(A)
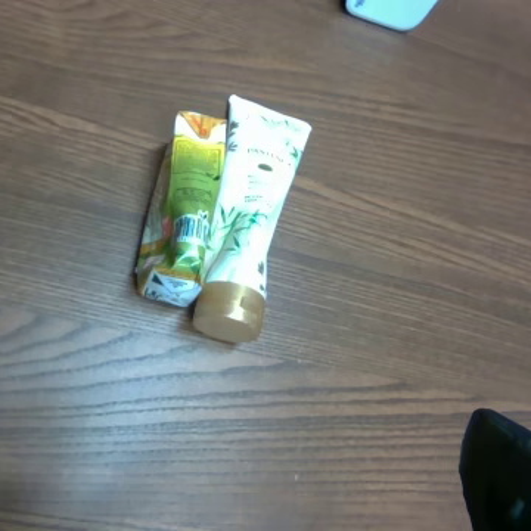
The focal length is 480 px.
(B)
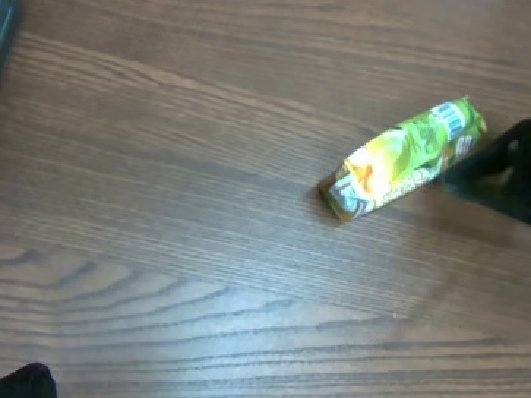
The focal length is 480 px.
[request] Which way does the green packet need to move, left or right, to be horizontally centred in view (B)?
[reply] left
